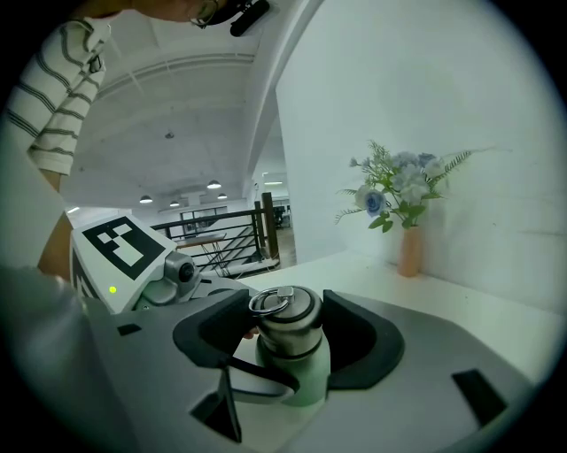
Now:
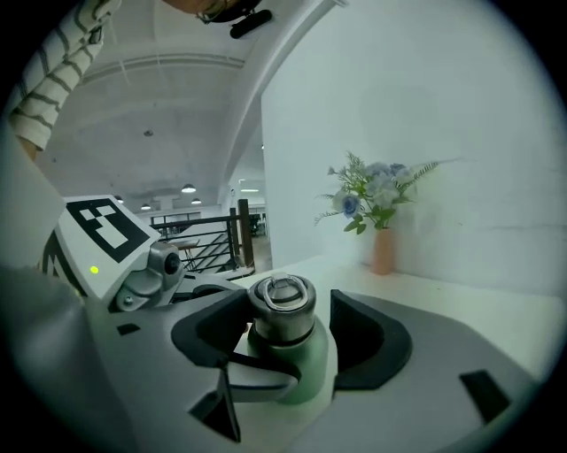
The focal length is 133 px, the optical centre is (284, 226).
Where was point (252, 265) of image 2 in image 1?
[277, 257]
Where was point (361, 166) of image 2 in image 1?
[387, 157]
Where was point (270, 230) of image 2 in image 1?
[293, 224]
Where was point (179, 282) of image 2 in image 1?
[195, 287]
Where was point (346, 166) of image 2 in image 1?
[370, 157]
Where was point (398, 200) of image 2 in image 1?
[428, 196]
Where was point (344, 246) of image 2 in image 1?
[369, 243]
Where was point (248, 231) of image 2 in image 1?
[273, 224]
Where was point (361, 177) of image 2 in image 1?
[386, 168]
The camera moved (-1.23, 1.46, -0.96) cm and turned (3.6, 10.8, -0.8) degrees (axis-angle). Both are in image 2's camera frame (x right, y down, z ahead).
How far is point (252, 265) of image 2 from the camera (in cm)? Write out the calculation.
Match in image 1: (277, 257)
Lens distortion: small
Corrected for the turn = (277, 257) rotated by (-3.6, -10.8, 0.8) degrees = (250, 267)
Parallax in x = 250 - 252 = -2 px, too small to triangulate
Estimated depth ≈ 219.1 cm
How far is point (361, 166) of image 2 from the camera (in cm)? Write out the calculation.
Match in image 1: (387, 157)
Lens distortion: too large to triangulate
Estimated depth ≈ 27.6 cm
